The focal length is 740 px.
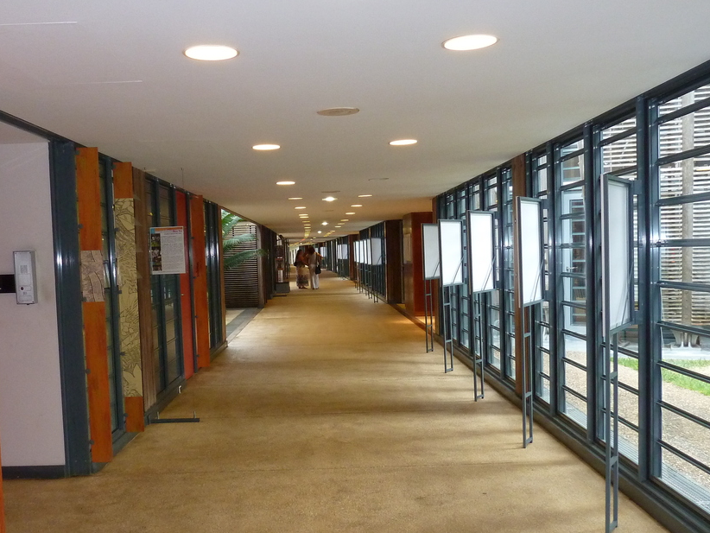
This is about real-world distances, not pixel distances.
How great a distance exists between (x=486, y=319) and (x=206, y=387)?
3448 mm

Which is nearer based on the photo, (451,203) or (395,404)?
(395,404)

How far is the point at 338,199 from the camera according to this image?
11.3 meters

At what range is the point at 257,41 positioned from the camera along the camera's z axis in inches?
115

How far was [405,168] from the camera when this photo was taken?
24.8 feet

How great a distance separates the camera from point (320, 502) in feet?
14.7

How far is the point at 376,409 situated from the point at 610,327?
3.73m

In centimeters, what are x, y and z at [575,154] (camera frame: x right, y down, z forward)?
(165, -84, 570)

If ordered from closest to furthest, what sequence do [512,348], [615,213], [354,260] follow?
[615,213]
[512,348]
[354,260]

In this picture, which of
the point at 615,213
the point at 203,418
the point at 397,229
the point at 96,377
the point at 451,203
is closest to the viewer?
the point at 615,213

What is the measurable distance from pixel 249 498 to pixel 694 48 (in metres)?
3.44

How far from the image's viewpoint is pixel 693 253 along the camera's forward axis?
394 centimetres

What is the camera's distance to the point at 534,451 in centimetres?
557

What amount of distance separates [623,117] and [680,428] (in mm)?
2840

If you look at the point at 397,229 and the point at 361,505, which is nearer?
the point at 361,505

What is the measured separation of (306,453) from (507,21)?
12.1ft

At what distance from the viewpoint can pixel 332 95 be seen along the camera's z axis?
3.97 meters

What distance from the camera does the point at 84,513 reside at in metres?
4.35

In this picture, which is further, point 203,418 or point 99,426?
point 203,418

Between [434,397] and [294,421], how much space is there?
66.2 inches

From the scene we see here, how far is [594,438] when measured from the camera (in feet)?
17.3

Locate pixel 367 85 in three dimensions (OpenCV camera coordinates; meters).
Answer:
(0.06, -0.90, 3.76)

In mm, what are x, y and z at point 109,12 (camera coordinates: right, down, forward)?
(-828, -853, 2507)
